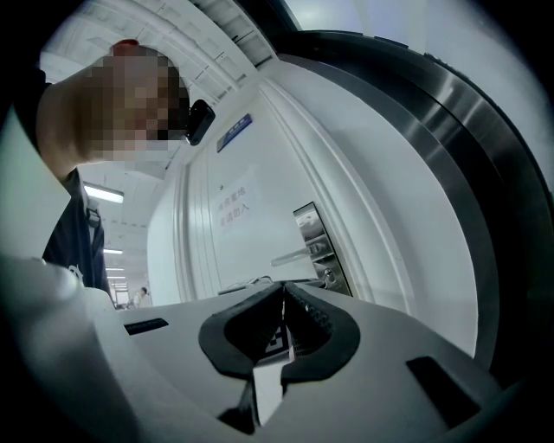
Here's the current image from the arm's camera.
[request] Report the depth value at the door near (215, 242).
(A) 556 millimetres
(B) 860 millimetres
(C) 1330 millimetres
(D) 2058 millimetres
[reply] A
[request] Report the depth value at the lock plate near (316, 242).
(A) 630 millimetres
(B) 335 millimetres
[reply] B
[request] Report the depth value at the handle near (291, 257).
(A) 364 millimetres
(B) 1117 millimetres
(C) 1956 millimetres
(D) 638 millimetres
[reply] A
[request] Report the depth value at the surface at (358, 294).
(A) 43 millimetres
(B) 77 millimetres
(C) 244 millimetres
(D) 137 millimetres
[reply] C
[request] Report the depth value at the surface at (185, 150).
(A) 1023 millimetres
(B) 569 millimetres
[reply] A
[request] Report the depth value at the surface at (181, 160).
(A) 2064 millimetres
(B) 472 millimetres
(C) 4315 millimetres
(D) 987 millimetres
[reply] D
